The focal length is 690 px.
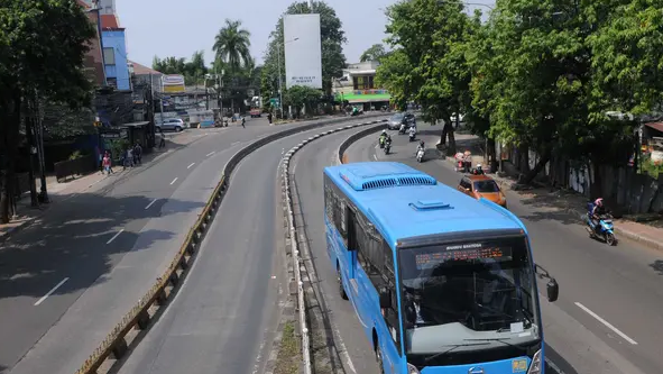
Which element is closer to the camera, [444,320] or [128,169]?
[444,320]

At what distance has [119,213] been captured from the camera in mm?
32685

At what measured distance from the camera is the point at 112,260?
23.5 meters

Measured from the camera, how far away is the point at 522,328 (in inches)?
373

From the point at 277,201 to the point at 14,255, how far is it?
12771 millimetres

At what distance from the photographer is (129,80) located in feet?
207

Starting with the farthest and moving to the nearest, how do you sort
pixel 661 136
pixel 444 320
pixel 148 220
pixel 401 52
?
1. pixel 401 52
2. pixel 661 136
3. pixel 148 220
4. pixel 444 320

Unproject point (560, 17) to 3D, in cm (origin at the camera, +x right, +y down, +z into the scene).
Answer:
(816, -604, 2509)

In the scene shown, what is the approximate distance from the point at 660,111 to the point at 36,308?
20784mm

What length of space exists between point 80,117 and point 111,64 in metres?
13.3

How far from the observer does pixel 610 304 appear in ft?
51.6

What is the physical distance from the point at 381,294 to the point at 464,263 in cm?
124

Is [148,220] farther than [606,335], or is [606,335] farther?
[148,220]

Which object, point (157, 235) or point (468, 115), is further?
point (468, 115)

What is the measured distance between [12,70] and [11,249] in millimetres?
8259

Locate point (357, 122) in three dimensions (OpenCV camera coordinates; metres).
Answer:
(2.91, -7.24, 78.80)

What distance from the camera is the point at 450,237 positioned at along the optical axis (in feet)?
31.8

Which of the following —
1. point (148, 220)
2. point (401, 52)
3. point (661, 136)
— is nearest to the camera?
point (148, 220)

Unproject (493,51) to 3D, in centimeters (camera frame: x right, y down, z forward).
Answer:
(702, -590, 3049)

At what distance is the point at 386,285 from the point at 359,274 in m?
3.44

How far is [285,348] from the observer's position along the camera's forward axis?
13.8 meters

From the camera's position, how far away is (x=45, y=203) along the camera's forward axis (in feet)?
119

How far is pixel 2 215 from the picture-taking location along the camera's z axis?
1247 inches
